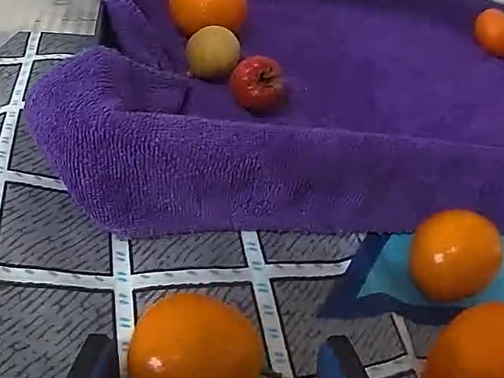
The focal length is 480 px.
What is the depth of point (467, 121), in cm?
22.8
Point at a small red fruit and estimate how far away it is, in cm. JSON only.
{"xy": [257, 84], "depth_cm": 18.4}
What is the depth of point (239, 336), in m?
0.109
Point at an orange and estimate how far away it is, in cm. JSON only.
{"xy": [196, 357], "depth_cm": 10.3}
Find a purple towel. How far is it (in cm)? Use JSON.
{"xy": [401, 124], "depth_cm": 21.2}
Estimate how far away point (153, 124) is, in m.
0.128
